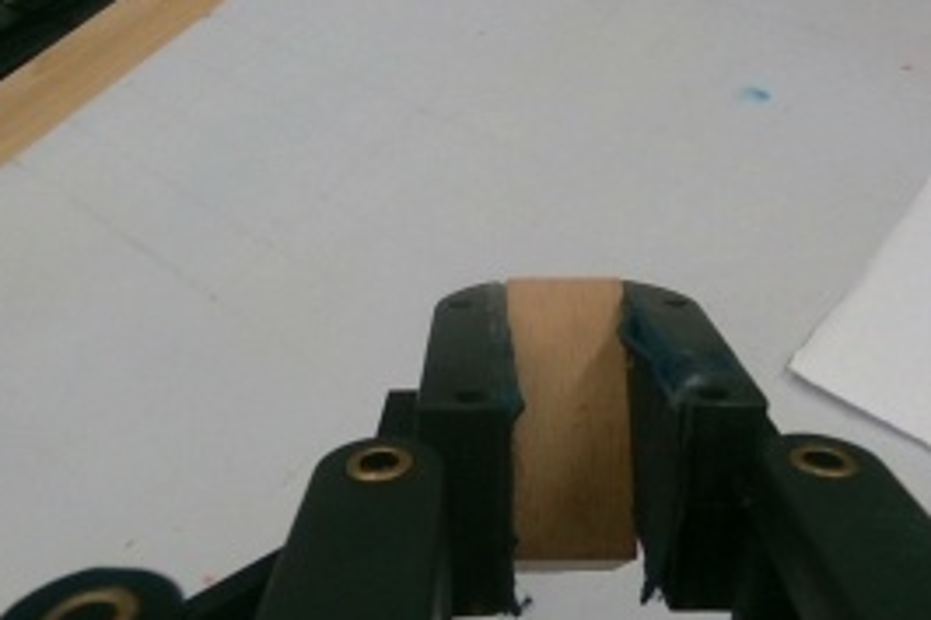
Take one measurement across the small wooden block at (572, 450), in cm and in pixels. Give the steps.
True size ≈ 3.9 cm
Endpoints: (567, 280), (576, 567)
Apparent size = √((576 − 567)² + (567 − 280)²) = 287 px
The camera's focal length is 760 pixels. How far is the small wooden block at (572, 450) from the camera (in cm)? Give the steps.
Distance = focal length × true size / apparent size = 760 × 3.9 / 287 = 10.3 cm
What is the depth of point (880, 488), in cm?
7.4
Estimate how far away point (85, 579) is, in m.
0.064
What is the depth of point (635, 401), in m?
0.099
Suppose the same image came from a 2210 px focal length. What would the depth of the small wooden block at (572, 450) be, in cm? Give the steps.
Distance = focal length × true size / apparent size = 2210 × 3.9 / 287 = 30.0 cm
